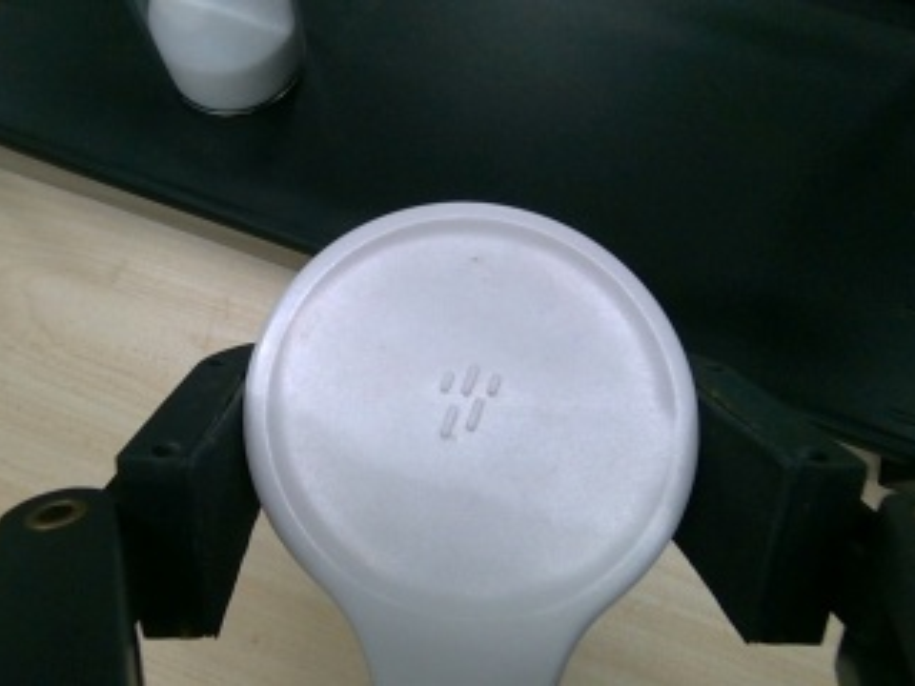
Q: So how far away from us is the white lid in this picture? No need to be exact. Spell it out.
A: seventy-six millimetres
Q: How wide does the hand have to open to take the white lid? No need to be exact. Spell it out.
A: fifty-five millimetres
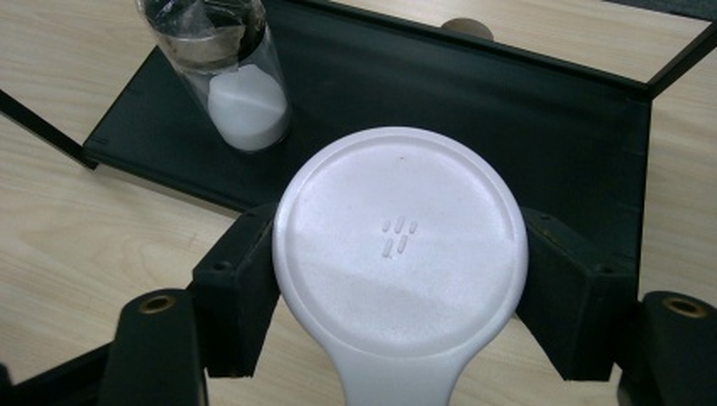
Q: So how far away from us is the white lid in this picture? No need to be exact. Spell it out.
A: seventy-seven millimetres
